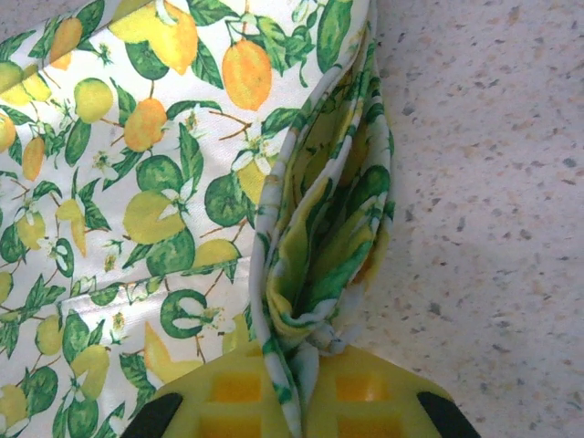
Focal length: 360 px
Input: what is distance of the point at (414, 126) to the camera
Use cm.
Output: 12.2 cm.
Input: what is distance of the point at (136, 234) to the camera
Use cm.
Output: 15.2 cm.
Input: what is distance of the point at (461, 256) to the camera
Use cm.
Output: 11.2 cm.
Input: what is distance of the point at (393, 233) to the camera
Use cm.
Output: 12.1 cm.
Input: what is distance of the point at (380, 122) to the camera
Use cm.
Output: 11.6 cm.
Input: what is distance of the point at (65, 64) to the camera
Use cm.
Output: 16.5 cm.
